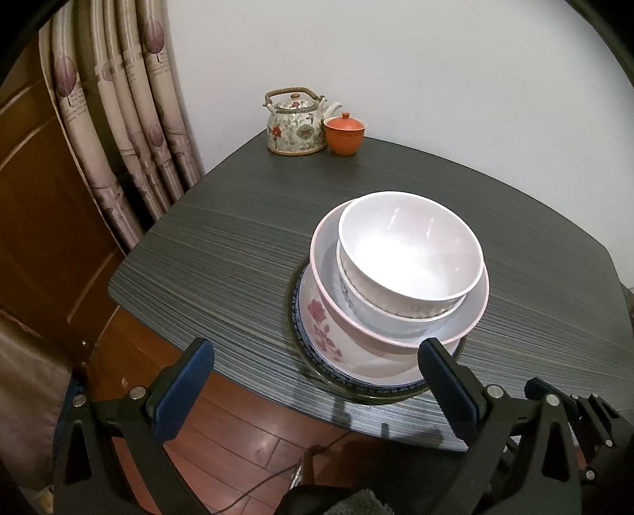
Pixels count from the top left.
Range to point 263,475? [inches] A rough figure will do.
18
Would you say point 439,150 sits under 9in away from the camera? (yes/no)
no
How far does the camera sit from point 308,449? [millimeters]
499
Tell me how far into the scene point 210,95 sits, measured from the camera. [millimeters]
499
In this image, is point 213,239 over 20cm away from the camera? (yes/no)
yes
